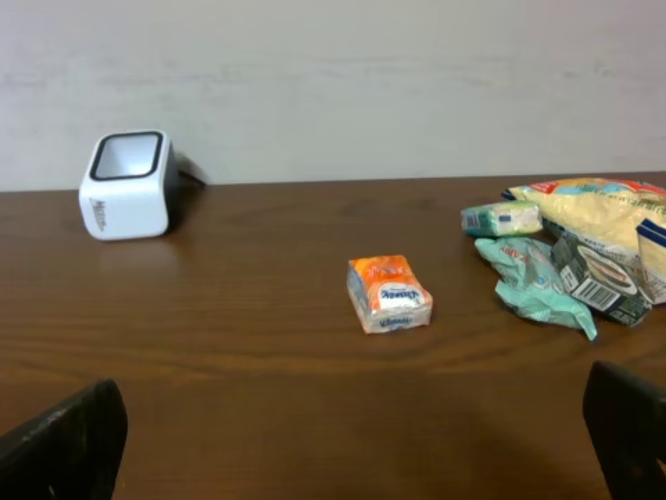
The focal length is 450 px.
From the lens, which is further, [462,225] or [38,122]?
[38,122]

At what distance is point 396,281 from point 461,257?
0.114 m

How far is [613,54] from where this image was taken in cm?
54.2

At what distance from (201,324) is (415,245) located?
0.226 m

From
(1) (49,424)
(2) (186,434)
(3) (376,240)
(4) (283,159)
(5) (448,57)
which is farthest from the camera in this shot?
(4) (283,159)

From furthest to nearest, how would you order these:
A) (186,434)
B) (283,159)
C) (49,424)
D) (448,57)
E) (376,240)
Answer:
(283,159)
(448,57)
(376,240)
(186,434)
(49,424)

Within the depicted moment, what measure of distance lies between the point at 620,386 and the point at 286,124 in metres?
0.542

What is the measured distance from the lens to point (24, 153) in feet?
1.959

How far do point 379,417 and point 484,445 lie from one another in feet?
0.216

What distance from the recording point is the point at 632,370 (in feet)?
1.018

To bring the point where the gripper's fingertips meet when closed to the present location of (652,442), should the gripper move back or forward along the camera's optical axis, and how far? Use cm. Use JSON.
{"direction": "back", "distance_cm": 2.2}

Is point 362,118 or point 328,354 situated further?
point 362,118

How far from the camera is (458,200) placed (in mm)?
558

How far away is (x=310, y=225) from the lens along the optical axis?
0.517m

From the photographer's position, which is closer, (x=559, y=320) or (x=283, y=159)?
(x=559, y=320)

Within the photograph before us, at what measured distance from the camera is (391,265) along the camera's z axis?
1.262 feet

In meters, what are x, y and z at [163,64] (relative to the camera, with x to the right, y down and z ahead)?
(-0.201, -0.220, 0.535)

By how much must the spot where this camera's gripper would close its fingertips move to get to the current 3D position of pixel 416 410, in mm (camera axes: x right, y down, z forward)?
(53, 71, 198)

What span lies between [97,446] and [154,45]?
1.785 ft

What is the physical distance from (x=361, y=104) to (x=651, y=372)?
0.418 metres

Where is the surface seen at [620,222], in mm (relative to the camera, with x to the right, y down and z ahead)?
(251, -24, 383)

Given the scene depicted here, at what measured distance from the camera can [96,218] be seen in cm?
47.2

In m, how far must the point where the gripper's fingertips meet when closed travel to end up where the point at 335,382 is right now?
0.230

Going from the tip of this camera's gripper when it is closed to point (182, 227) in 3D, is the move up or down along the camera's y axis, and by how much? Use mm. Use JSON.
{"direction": "up", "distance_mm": 61}

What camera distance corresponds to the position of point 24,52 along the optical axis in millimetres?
529

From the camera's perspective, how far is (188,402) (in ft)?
1.016

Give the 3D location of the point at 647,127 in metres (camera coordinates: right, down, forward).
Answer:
(0.423, -0.165, 0.588)
